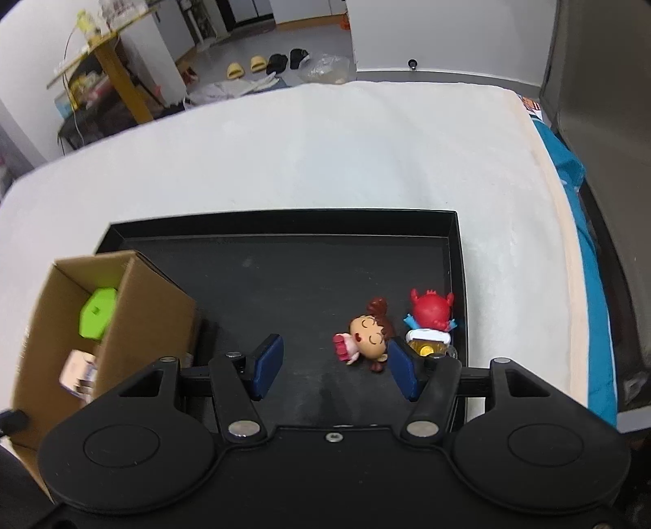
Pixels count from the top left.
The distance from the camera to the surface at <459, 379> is 0.085 metres.
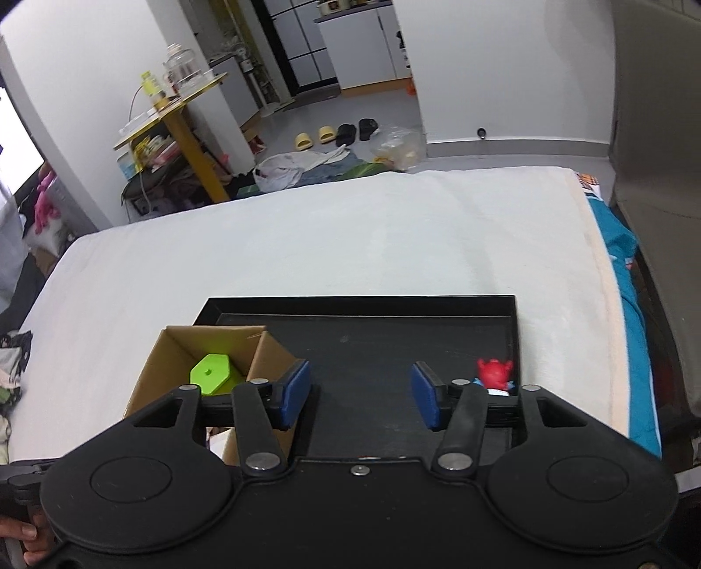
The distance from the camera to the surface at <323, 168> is 1.527 metres.
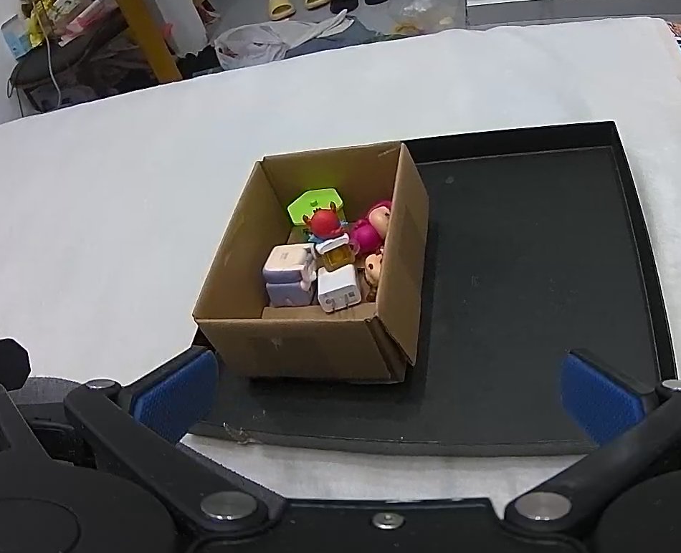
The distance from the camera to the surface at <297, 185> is 0.505 metres.
